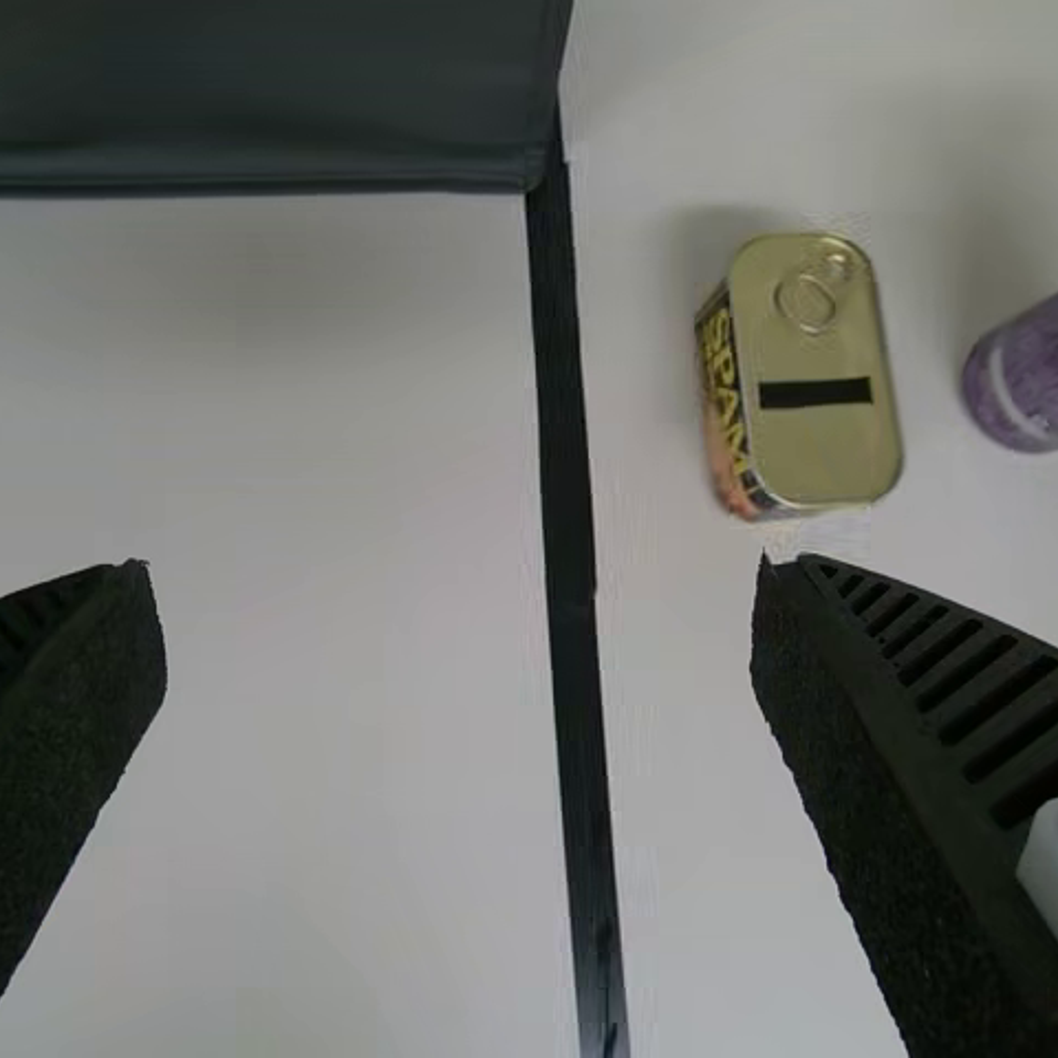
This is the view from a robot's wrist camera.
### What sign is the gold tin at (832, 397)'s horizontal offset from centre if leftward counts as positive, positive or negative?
negative

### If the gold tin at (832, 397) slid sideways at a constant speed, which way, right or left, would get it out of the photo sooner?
right

